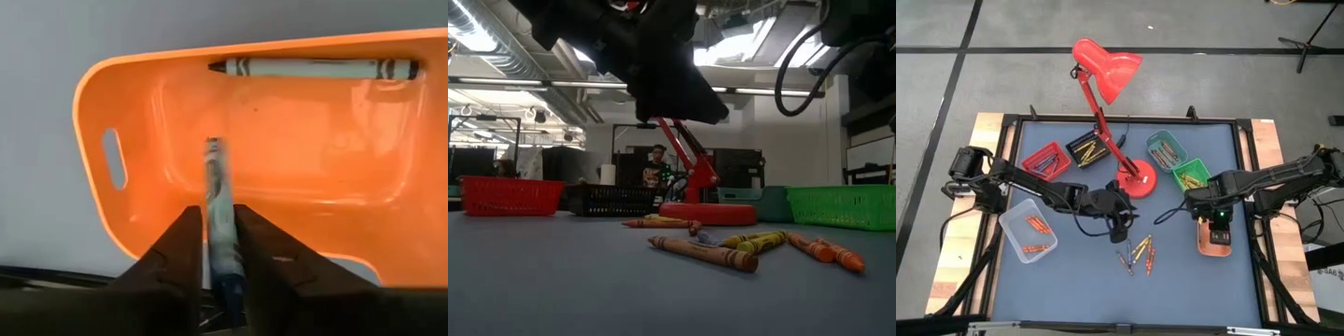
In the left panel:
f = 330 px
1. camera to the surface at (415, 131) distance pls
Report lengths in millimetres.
159mm.
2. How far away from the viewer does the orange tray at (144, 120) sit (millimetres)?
180mm.
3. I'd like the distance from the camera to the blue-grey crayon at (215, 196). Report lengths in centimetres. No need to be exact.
10cm.
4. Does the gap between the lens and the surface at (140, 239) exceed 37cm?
Nope.
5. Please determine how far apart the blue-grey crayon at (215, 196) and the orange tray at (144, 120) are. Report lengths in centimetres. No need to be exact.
9cm.
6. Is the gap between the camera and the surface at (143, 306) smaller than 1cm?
Nope.
